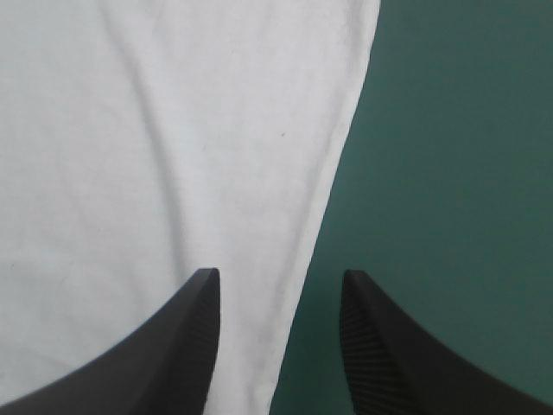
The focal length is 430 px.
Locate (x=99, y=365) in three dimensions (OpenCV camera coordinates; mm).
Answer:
(-30, 30, 73)

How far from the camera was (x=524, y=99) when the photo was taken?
0.287m

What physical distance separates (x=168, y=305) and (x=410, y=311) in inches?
8.07

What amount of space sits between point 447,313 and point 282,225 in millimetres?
114

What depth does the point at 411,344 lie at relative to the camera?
8.1 cm

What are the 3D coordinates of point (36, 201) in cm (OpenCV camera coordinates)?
(-15.9, 1.0, 28.7)

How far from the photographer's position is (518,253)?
0.266 m

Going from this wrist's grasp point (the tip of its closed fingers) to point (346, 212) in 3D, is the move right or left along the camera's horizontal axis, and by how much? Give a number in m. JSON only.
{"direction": "right", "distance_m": 0.045}

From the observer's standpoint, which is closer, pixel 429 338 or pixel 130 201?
pixel 429 338

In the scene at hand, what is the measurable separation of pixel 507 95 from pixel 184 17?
0.752 ft

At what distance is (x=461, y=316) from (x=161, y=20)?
28.2cm

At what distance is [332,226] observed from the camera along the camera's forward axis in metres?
0.277

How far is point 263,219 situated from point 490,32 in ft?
0.669

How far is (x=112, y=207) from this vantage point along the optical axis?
282mm

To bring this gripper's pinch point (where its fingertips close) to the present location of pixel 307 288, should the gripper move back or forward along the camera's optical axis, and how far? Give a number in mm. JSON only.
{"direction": "forward", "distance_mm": 148}

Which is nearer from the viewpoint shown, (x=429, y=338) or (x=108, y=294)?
(x=429, y=338)

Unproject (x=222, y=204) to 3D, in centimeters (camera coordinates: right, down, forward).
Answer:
(-3.4, 1.1, 27.3)

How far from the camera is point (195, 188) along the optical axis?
0.914 feet

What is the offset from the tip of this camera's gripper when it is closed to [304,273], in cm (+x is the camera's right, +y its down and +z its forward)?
(1.7, 2.3, 14.8)

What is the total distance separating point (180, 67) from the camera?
299mm

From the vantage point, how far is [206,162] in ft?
0.922

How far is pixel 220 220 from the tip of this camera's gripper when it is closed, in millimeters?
155

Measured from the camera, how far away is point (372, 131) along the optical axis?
28.9 cm

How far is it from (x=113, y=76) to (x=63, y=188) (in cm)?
8.5
